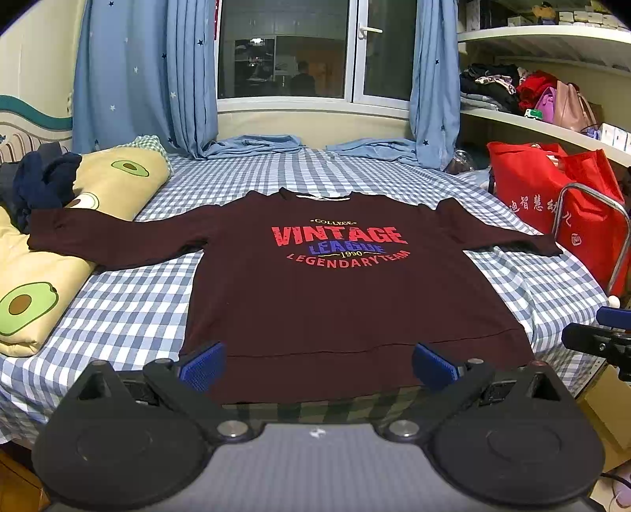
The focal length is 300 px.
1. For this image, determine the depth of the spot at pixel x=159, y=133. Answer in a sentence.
The range from the camera to the spot at pixel x=159, y=133 is 1.315 m.
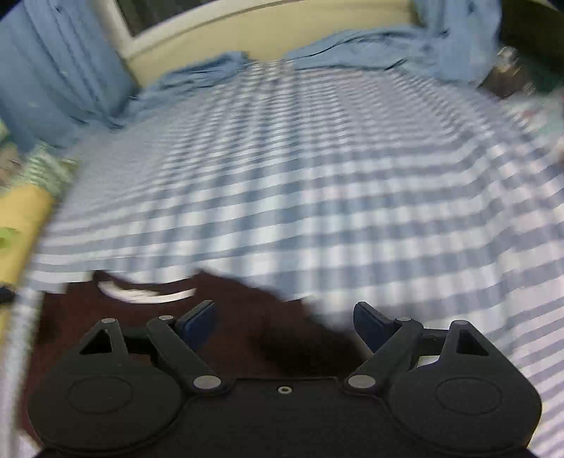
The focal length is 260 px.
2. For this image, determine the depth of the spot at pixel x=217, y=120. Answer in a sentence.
The range from the camera to the spot at pixel x=217, y=120 is 0.569 m.
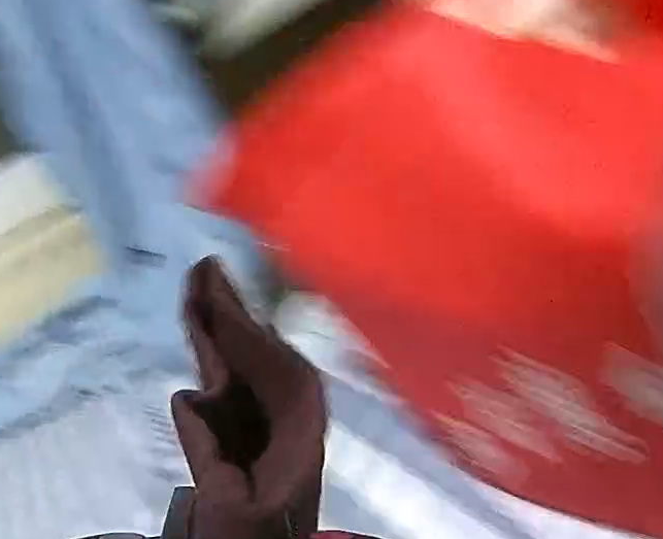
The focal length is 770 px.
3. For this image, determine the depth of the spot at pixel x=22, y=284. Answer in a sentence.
The range from the camera to the spot at pixel x=22, y=284 is 1.246 m.
